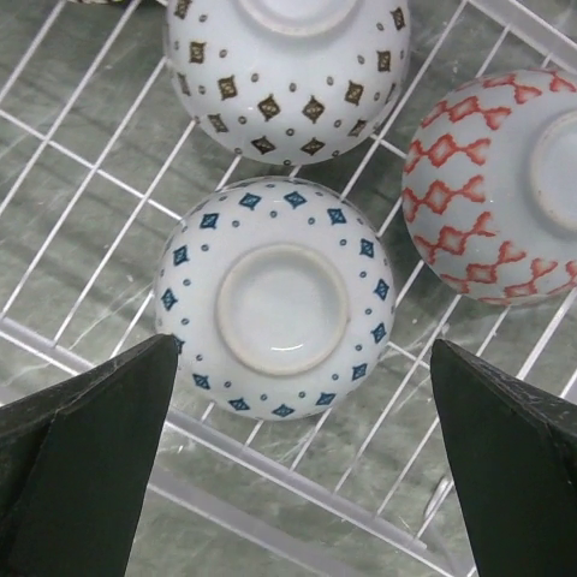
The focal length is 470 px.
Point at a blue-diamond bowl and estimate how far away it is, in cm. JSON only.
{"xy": [281, 302], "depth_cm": 17.9}
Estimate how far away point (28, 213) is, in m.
0.26
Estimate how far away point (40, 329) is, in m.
0.27
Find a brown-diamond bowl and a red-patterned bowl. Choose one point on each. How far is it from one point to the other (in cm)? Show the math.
Brown-diamond bowl: pixel (285, 72), depth ≈ 17.9 cm
Red-patterned bowl: pixel (524, 180), depth ≈ 18.7 cm
Difference across the image ≈ 10.3 cm
Depth difference = 18.7 − 17.9 = 0.8 cm
Distance = √(difference across the image² + depth difference²) = √(10.3² + 0.8²) = 10.3 cm
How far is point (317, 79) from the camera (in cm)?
18.3
